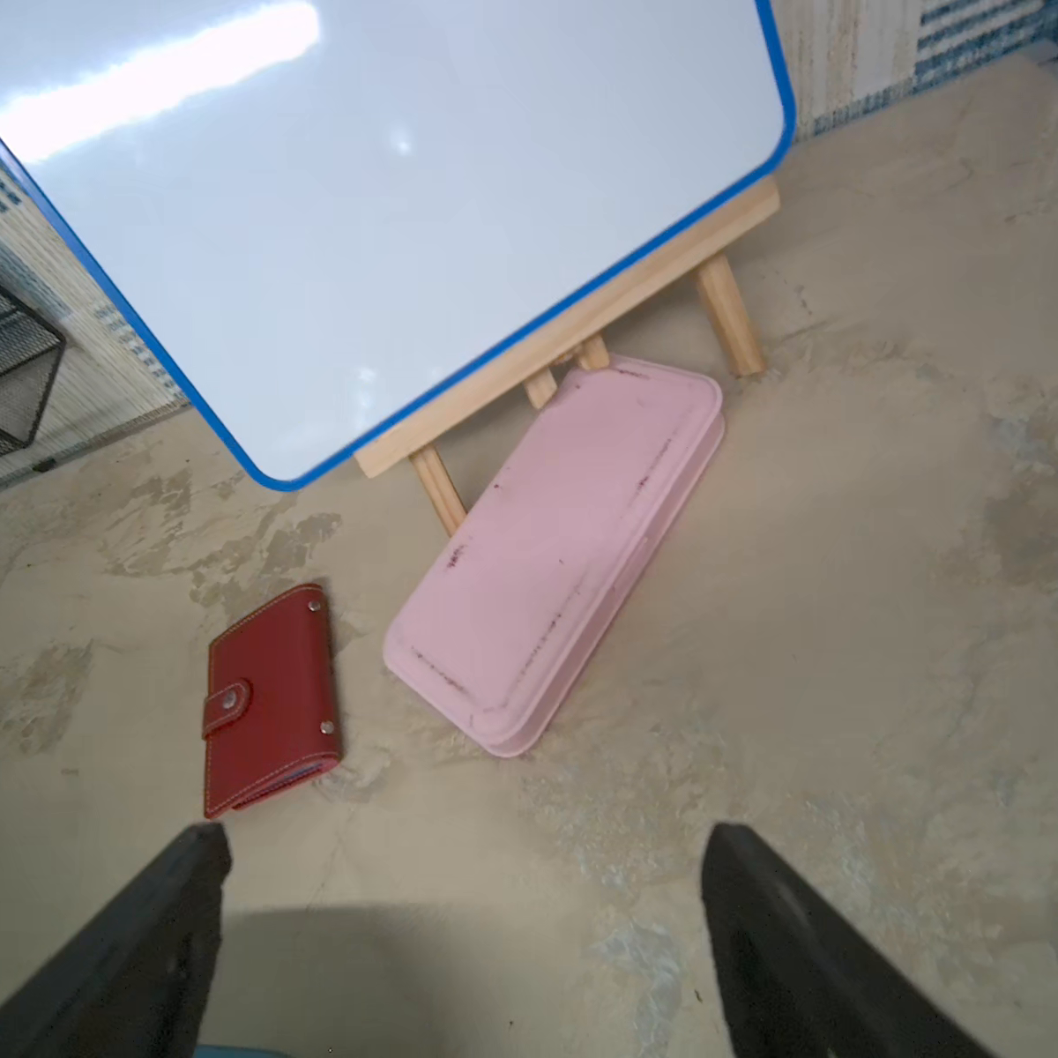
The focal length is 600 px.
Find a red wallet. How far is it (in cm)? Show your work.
Position in the image: (271, 718)
Opposite edges: (256, 609), (274, 792)
Apparent span = √((274 - 256)² + (792 - 609)²) = 184 px
Actual span ≈ 10.5 cm
Depth = focal length × actual span / apparent span = 600 × 10.5 / 184 = 34.2 cm
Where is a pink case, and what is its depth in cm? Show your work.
Position in the image: (495, 633)
Opposite edges: (444, 713), (664, 366)
Apparent span = √((664 - 444)² + (713 - 366)²) = 411 px
Actual span ≈ 19.9 cm
Depth = focal length × actual span / apparent span = 600 × 19.9 / 411 = 29.1 cm
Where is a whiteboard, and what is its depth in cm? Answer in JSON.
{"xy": [336, 189], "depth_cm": 25.6}
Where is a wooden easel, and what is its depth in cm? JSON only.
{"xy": [571, 339], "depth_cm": 27.9}
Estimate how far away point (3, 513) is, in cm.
64.2
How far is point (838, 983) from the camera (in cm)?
6.4
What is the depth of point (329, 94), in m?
0.24
